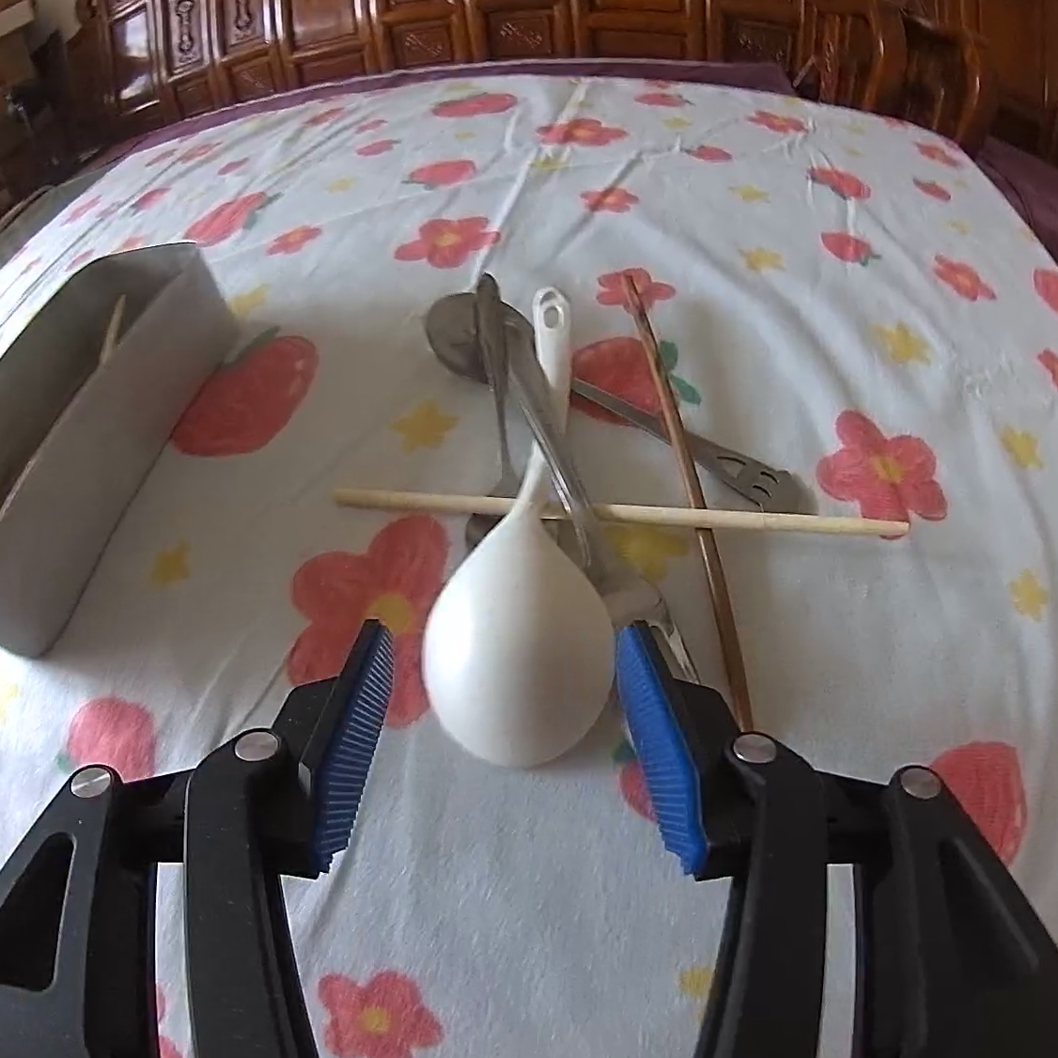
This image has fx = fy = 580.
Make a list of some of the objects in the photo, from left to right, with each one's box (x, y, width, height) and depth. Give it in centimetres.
wooden chopstick: [334, 488, 576, 49], 19.7 cm
white ladle: [422, 288, 193, 480], 13.2 cm
metal spoon: [425, 293, 389, 219], 22.7 cm
metal spoon: [465, 272, 55, 279], 22.6 cm
metal fork: [572, 379, 236, 133], 18.4 cm
wooden chopstick: [623, 273, 130, 459], 15.4 cm

